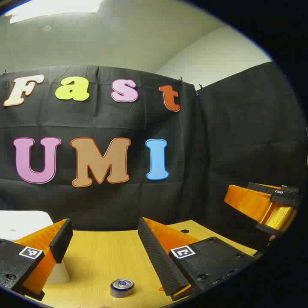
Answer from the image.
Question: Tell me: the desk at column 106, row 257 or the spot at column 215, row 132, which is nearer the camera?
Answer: desk at column 106, row 257

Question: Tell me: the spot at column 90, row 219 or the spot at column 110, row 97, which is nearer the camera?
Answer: spot at column 90, row 219

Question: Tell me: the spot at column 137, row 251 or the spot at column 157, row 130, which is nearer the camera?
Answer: spot at column 137, row 251

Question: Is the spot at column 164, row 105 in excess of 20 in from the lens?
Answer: yes

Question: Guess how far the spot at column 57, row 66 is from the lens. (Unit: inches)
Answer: 24.8

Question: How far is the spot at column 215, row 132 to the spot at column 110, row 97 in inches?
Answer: 29.9

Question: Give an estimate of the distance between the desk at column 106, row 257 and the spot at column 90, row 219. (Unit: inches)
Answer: 12.9

